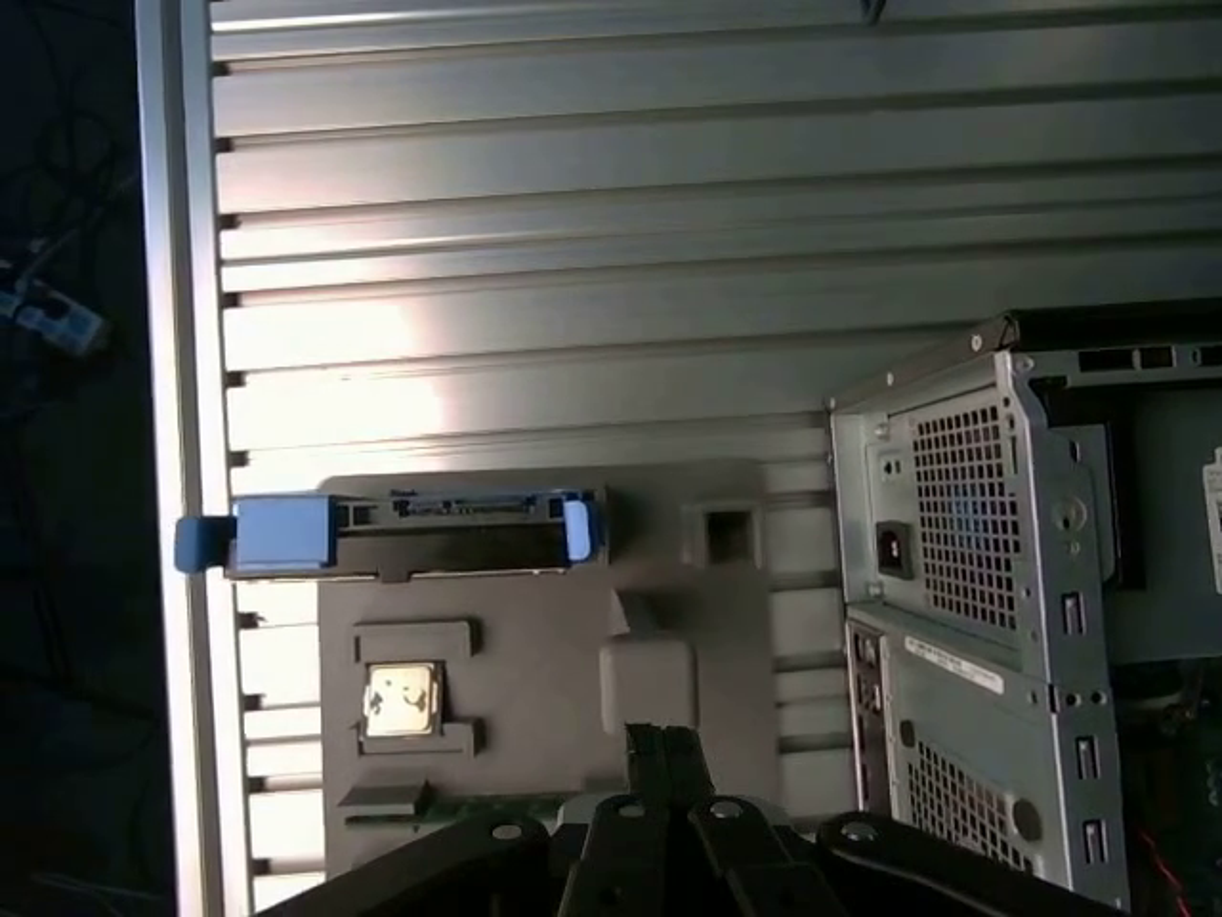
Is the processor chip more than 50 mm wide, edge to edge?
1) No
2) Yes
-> 1
